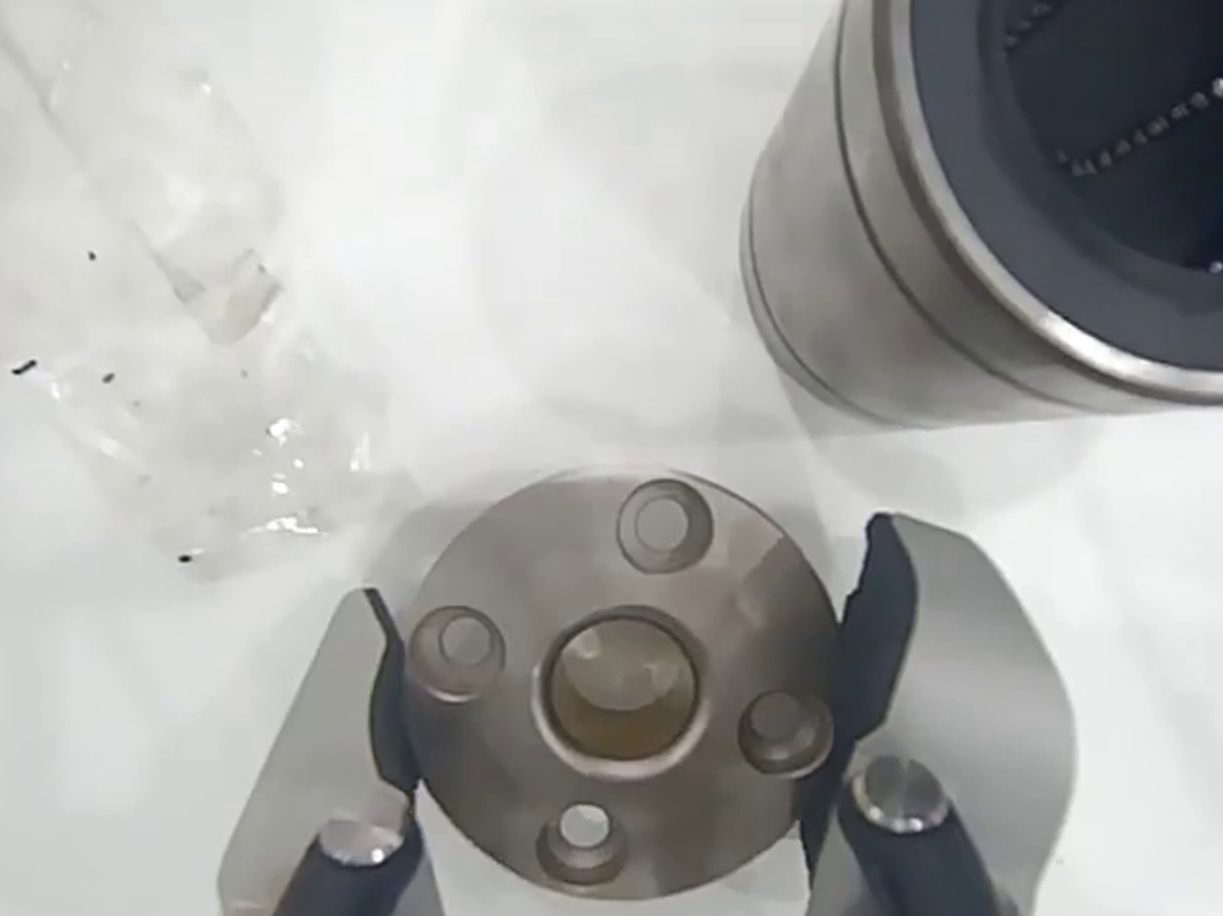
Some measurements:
the disc located at x=623, y=692 how wide
Report lengths in cm. Leave out the unit.
5.1
Calculate the distance from the disc located at x=623, y=692 to the bearing sleeve located at x=1162, y=64. Report lengths in cm. Leave out the unit.
8.8
please estimate depth for the disc located at x=623, y=692
Report lengths in cm. Leave out the unit.
11.1
